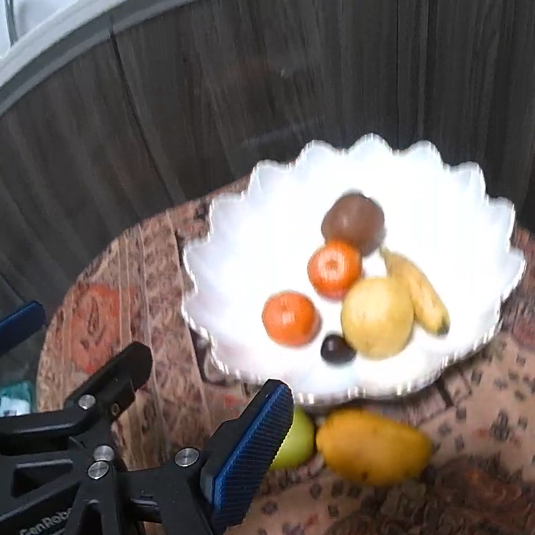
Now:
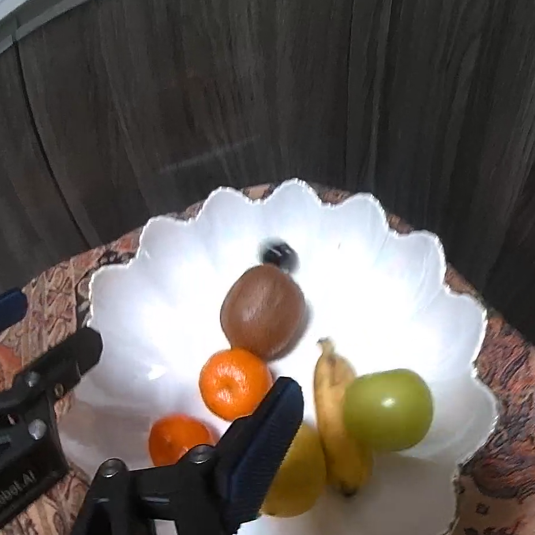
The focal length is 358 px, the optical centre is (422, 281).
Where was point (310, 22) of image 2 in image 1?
[365, 25]
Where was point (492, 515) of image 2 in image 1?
[528, 365]
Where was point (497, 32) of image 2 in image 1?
[511, 28]
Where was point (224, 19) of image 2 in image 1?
[298, 22]
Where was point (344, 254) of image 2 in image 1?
[411, 187]
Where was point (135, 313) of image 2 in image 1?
[247, 232]
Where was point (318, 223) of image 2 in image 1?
[391, 163]
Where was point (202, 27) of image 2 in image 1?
[280, 29]
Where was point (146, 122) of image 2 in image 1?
[235, 103]
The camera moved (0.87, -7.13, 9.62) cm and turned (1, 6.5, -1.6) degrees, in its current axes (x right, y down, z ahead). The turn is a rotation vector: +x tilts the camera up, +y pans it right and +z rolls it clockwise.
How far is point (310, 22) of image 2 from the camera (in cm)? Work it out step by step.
In image 1: (365, 25)
Lens distortion: too large to triangulate
Estimated depth ~ 31.1 cm
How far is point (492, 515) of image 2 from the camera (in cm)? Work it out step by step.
In image 1: (528, 365)
Lens distortion: too large to triangulate
Estimated depth ~ 18.8 cm
